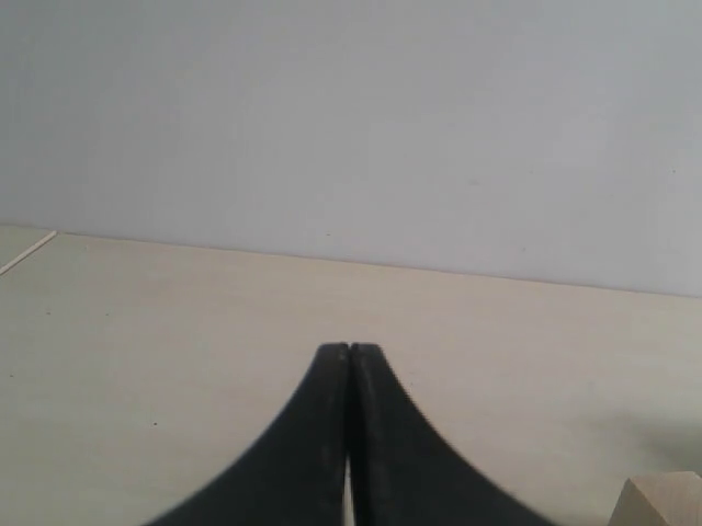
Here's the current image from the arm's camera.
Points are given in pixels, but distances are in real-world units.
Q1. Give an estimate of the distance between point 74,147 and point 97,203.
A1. 2.9 inches

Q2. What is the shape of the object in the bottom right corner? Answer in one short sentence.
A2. It looks like a box with straight edges and flat faces.

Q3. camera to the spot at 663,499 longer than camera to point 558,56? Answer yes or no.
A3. no

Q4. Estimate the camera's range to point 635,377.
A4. 20.4 inches

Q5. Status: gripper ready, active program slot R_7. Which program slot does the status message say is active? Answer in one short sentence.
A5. The active program slot is R_7.

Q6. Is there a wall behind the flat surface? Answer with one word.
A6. Yes

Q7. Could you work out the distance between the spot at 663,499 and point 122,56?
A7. 24.4 inches

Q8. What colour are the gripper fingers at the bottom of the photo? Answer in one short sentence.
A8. The gripper fingers are black.

